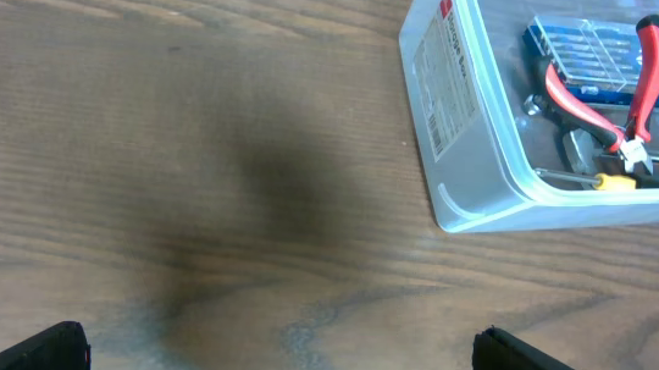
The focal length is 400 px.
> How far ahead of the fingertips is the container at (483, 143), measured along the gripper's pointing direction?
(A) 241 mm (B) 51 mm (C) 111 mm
(C)
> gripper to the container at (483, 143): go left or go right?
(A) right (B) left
(A)
